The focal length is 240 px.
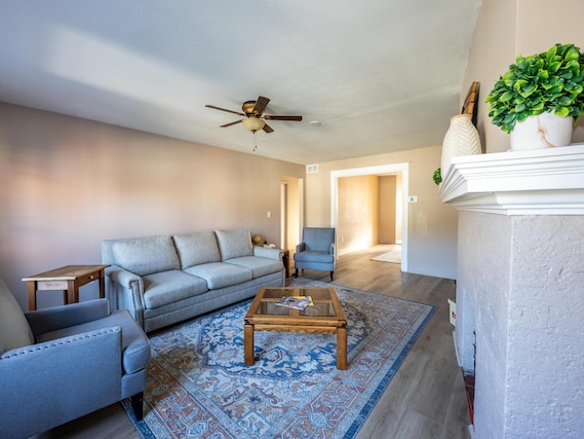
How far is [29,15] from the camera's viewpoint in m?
1.33

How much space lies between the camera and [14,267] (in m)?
2.37

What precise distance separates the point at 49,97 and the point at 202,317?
8.97 ft

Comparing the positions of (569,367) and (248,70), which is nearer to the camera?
(569,367)

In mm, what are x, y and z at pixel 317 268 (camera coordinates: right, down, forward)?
(439, 873, 4257)

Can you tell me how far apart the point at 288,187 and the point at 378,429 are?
599cm

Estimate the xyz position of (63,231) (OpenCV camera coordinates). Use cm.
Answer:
(-263, 14, 265)

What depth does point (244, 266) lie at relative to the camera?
3.35m

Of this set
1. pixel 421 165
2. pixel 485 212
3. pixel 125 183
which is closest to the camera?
pixel 485 212

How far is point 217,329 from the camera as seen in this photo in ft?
8.22

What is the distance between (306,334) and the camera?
244cm

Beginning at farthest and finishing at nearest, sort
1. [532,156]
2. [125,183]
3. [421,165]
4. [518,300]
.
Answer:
[421,165], [125,183], [518,300], [532,156]

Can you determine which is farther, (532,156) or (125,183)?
(125,183)

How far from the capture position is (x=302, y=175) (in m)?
6.10

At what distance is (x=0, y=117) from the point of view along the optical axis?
2293mm

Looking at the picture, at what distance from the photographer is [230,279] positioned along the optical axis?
2.97 m

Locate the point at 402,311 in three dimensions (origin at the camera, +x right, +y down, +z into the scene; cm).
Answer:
(135, 112, 299)

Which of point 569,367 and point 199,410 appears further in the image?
point 199,410

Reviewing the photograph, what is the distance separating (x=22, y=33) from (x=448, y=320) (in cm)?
435

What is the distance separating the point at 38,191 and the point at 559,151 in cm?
390

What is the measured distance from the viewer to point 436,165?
14.6 ft

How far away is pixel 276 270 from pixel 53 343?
2.66 metres

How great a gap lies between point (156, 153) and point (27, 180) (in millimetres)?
1393
